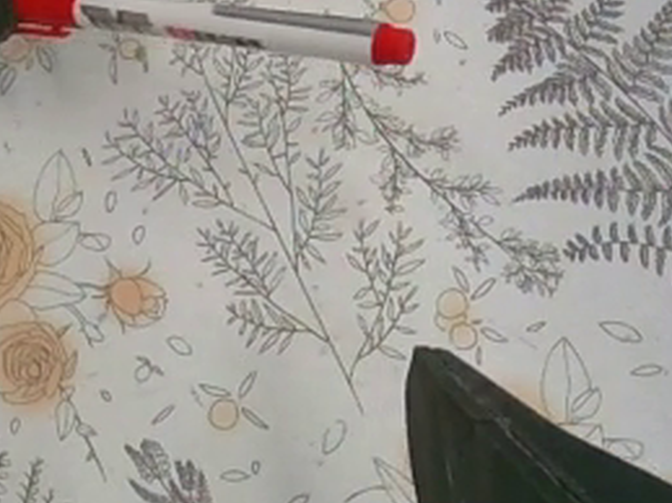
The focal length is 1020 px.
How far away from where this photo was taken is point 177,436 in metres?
0.306

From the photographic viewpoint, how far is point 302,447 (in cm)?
30.5

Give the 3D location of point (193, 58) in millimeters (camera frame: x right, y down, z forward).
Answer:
(-49, -67, 348)

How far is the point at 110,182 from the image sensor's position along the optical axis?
33.3 cm

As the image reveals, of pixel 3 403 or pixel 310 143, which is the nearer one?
pixel 3 403

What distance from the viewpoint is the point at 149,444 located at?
1.000 ft

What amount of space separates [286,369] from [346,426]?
0.025 metres

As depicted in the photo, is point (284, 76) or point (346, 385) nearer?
point (346, 385)

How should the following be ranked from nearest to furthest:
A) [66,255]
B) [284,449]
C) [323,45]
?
[323,45], [284,449], [66,255]

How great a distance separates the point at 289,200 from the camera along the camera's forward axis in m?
0.330

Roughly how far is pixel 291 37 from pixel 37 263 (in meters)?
0.127

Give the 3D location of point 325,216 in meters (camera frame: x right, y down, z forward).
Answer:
(-0.004, -0.011, 0.328)

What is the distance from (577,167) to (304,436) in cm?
12.1

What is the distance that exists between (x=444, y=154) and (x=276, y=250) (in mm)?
63

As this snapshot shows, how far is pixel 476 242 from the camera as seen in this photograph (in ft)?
1.066

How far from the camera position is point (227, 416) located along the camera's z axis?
308mm

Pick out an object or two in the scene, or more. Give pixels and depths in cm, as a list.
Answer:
- marker (206, 24): 26.2 cm

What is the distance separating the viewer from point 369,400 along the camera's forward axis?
30.9 cm
